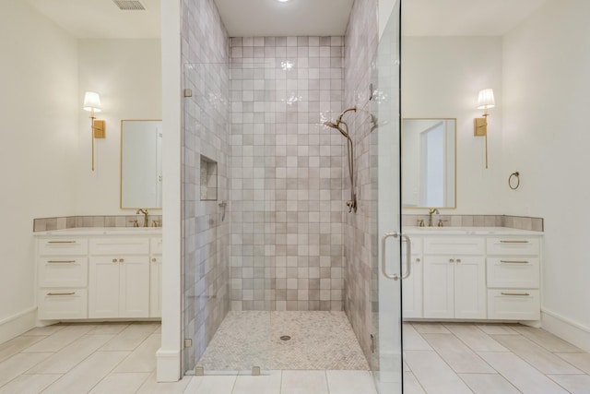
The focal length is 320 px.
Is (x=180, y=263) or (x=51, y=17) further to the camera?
(x=51, y=17)

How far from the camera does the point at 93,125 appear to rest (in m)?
3.49

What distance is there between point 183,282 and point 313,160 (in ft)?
5.62

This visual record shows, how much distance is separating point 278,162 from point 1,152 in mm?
2314

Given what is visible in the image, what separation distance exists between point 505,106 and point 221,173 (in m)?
3.15

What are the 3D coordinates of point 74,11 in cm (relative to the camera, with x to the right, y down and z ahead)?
(-208, -174, 304)

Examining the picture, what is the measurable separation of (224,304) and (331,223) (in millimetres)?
1355

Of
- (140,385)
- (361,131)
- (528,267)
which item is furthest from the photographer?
(528,267)

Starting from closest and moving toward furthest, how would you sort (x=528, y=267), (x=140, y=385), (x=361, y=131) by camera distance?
1. (x=140, y=385)
2. (x=361, y=131)
3. (x=528, y=267)

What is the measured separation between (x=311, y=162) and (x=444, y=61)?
6.43 ft

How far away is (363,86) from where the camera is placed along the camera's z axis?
240 centimetres

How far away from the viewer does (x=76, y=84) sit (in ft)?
11.5

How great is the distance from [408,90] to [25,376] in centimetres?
413

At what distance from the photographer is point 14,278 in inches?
110

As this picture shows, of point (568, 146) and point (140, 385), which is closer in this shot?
point (140, 385)

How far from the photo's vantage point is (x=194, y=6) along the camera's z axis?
239 cm

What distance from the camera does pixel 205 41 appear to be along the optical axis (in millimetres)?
2650

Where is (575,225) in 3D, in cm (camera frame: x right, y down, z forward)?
(232, 24, 267)

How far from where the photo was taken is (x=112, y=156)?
353 cm

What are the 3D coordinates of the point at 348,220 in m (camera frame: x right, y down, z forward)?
(0.51, 0.22, 3.05)

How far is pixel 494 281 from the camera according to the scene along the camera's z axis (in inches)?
119

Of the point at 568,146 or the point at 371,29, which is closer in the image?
the point at 371,29

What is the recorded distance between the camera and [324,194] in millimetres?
3180
